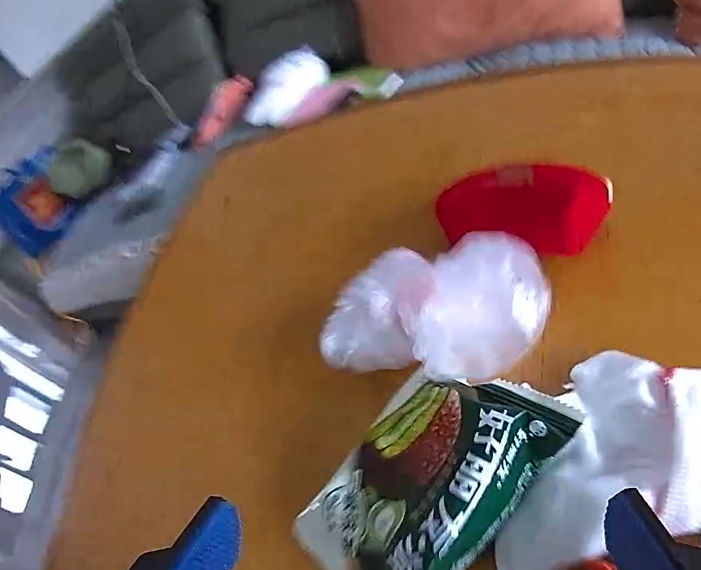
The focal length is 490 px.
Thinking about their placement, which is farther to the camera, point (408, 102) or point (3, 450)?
point (3, 450)

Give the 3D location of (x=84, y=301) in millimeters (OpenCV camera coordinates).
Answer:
(-882, 21, 1444)

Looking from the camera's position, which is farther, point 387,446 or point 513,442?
point 387,446

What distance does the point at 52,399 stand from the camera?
6.232 feet

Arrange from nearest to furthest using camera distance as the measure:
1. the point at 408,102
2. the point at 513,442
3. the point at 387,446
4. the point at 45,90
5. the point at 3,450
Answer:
the point at 513,442, the point at 387,446, the point at 408,102, the point at 45,90, the point at 3,450

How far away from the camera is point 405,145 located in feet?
1.166

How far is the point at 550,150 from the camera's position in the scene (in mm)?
284

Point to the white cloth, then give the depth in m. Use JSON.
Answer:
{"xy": [621, 452], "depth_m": 0.150}

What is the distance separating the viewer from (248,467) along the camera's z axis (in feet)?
0.819

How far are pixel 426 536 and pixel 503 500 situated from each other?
0.099 ft

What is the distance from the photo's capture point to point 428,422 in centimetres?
17.7

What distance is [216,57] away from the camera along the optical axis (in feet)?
4.487

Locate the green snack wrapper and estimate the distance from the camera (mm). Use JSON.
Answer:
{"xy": [446, 508], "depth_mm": 152}

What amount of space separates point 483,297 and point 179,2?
156.8 cm

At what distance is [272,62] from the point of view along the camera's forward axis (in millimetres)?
1248

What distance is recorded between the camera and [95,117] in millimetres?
1640

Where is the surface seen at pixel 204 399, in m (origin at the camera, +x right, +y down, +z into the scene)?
(-0.095, 0.070, 0.299)

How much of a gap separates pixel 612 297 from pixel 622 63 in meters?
0.226

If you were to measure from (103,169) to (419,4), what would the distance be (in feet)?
3.912
